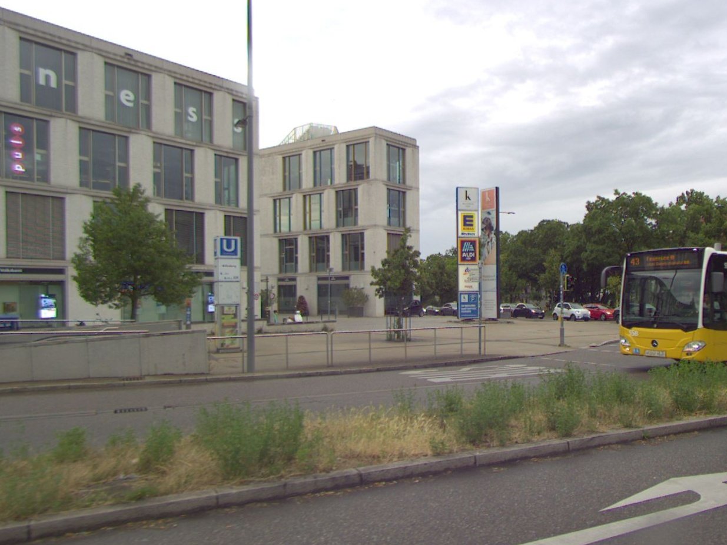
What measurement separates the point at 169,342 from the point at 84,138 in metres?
26.2

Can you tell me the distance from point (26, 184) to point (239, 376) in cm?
2600

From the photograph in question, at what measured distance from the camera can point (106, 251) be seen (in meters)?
25.7

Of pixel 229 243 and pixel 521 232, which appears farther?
pixel 521 232

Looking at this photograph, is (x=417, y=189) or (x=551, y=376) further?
(x=417, y=189)

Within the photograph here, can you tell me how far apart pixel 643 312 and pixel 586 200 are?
5558 cm

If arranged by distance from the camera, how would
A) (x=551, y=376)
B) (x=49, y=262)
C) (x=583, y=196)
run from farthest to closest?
(x=583, y=196)
(x=49, y=262)
(x=551, y=376)

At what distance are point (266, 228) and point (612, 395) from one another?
2217 inches

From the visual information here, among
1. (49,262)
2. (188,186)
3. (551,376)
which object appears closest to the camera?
(551,376)

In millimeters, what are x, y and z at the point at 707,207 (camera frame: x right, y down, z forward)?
(44638, -8209, 70753)

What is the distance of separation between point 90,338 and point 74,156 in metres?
25.4

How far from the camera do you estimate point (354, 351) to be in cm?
1801

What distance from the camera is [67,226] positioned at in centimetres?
3482

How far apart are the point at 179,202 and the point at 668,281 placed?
3183 centimetres

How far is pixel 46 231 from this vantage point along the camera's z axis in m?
34.3

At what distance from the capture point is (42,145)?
113 feet

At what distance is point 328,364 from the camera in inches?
576

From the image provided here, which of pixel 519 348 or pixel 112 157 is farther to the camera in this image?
pixel 112 157

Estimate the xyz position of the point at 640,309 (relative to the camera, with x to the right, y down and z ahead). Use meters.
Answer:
(7.35, 0.94, 14.61)

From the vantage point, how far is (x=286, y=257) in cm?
5978

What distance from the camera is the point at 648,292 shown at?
50.3ft

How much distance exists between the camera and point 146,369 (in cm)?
1363

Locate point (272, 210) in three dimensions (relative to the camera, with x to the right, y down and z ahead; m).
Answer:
(-9.08, -6.02, 61.01)
